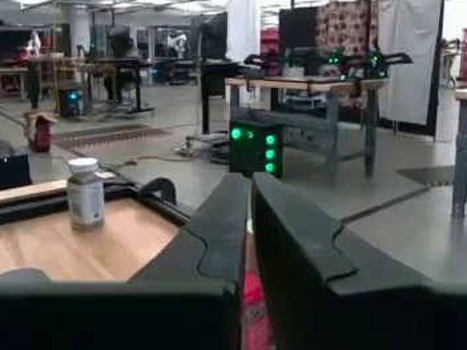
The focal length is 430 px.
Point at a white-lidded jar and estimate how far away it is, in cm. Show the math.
Position in the image: (87, 206)
Opposite edges: (86, 157), (86, 229)
Apparent span = 229 - 157 = 72 px
Actual span ≈ 11.6 cm
Depth = focal length * actual span / apparent span = 430 * 11.6 / 72 = 69.3 cm
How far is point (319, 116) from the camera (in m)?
4.073
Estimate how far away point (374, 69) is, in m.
3.810
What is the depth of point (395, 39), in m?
5.145
